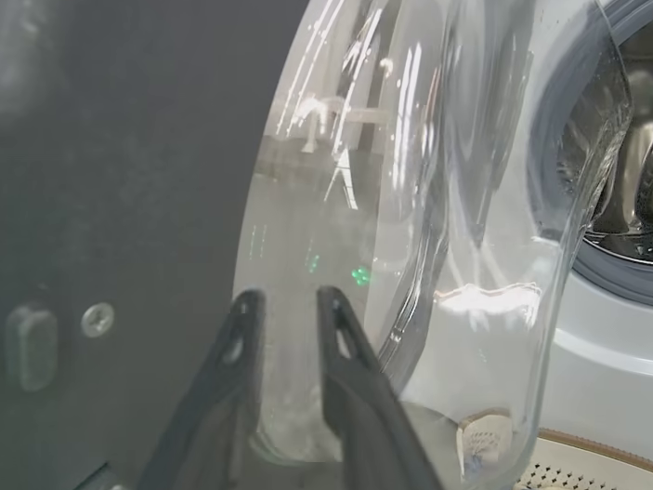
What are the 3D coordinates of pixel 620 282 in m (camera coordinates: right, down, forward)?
(0.288, 0.036, 0.471)

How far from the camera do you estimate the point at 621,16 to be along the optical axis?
364 mm

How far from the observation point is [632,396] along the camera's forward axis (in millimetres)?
516

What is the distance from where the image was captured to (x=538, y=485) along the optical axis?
54.6 cm

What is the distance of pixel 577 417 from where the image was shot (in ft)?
1.811

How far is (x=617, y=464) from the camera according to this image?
50.9 cm

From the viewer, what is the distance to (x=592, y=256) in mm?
468

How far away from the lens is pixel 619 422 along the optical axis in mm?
537

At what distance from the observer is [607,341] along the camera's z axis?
51.0cm

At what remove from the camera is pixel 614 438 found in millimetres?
550
